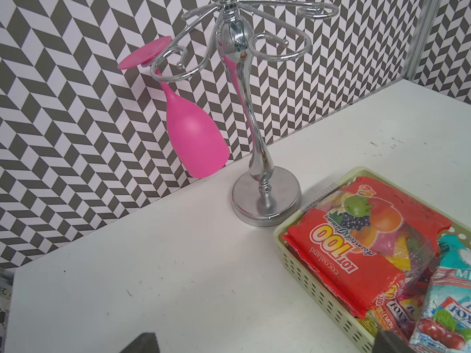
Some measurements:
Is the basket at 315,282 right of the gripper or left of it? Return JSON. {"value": "right"}
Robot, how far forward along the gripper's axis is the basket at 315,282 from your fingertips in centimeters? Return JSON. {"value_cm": 16.6}
